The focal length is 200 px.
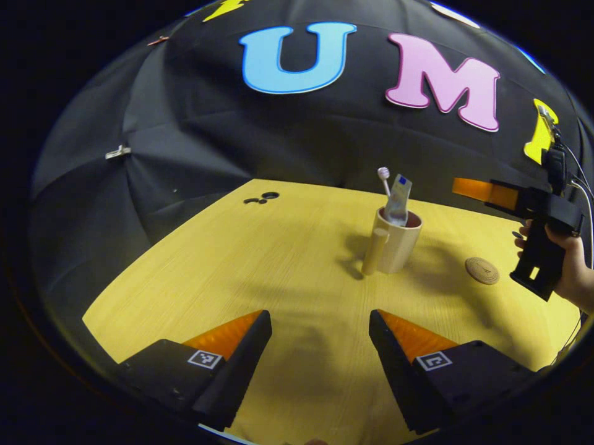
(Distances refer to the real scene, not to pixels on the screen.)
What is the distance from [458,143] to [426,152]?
0.106 m

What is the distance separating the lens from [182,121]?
52.4cm

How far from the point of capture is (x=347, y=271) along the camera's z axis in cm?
29.8

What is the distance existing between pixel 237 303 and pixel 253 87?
0.587 m

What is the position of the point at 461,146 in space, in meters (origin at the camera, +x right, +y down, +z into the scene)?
(0.434, -0.243, 0.359)

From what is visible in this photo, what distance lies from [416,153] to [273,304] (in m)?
0.528

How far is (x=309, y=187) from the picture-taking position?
62.3 cm

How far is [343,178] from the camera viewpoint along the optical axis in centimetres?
58.6

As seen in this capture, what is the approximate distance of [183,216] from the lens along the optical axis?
67.3 cm

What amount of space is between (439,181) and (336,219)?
0.353 m

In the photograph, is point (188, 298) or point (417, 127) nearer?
point (188, 298)

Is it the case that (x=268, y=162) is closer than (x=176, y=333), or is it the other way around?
(x=176, y=333)

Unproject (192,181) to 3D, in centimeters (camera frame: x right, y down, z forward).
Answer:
(-38.4, -16.9, 64.0)

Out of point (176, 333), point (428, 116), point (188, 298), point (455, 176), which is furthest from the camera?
point (455, 176)

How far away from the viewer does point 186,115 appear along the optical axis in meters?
0.515

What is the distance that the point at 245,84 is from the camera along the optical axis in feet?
1.430

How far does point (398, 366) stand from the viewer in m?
0.066

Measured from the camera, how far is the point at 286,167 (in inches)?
24.60

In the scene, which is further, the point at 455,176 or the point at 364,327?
the point at 455,176

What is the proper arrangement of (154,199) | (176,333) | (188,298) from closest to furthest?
(176,333), (188,298), (154,199)

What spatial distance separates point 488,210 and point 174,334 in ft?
2.899

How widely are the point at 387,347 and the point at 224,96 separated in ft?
2.366

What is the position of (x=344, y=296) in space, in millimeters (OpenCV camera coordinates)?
(65, 119, 254)
